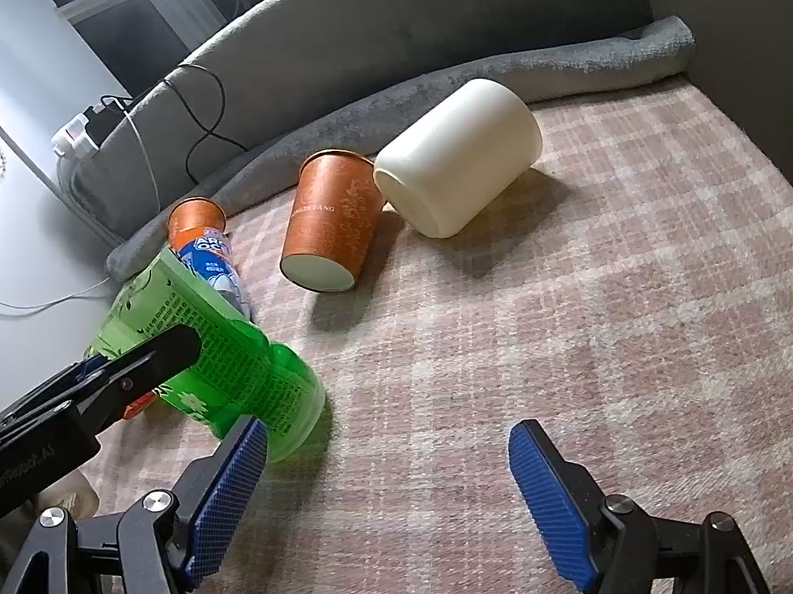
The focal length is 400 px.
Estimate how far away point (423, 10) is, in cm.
28.0
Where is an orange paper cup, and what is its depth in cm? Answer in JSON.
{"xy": [337, 203], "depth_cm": 24.4}
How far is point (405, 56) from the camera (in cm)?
32.2
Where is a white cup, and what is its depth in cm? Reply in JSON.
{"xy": [458, 156], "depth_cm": 20.5}
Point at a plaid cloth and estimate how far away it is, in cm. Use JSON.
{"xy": [650, 295], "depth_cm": 16.0}
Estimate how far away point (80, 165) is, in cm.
44.6
